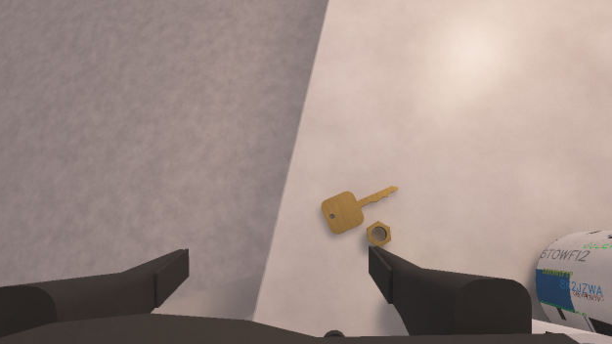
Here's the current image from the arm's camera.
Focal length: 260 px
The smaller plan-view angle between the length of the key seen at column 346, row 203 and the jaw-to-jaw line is 21 deg.
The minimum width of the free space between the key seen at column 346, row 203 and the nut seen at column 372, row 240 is 0.5 cm.
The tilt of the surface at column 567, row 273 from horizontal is 90 deg.
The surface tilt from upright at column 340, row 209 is 90 deg.
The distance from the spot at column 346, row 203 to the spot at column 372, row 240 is 3.3 cm.
